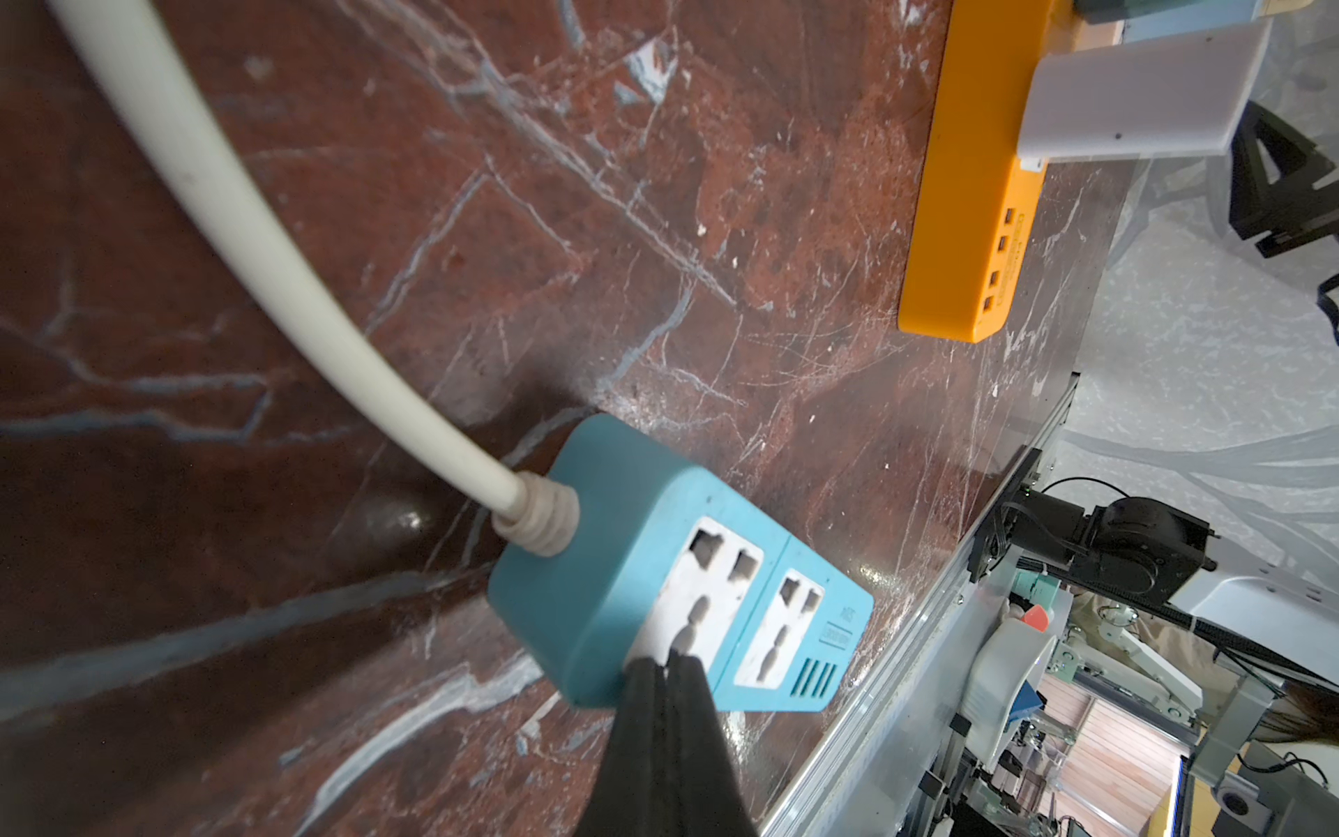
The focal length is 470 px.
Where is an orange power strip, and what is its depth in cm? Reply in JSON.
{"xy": [978, 187], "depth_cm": 17.4}
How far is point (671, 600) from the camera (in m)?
0.096
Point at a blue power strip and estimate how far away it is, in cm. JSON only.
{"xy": [671, 538], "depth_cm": 9.0}
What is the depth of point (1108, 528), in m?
0.459
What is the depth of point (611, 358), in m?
0.108
